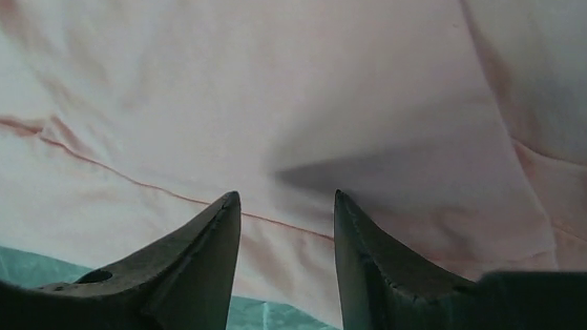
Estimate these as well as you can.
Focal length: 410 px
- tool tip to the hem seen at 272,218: 31mm
